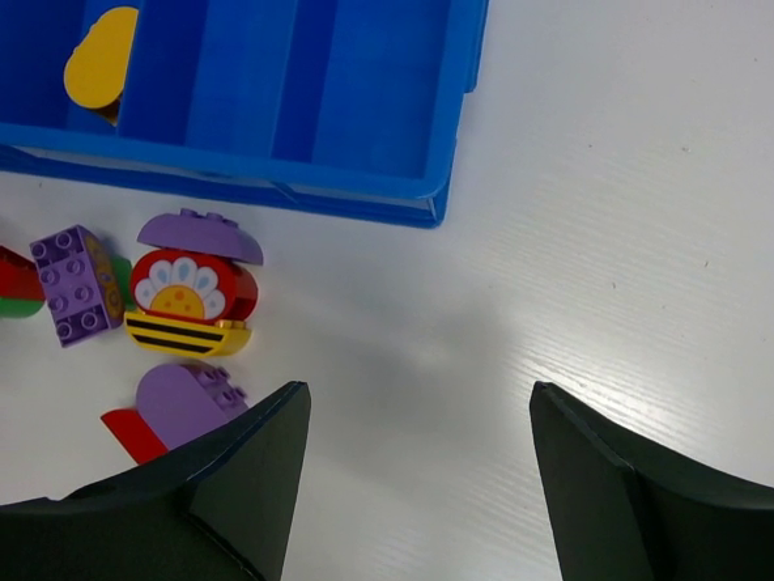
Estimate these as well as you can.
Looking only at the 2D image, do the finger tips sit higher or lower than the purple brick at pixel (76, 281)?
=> In the 2D image, the finger tips appear lower than the purple brick at pixel (76, 281).
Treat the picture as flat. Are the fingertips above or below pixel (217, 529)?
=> In the picture, the fingertips are above pixel (217, 529).
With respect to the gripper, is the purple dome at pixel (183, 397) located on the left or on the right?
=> Looks like left.
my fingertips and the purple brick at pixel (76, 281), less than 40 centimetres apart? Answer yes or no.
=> yes
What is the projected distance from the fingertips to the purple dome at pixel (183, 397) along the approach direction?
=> Approximately 7.5 centimetres.
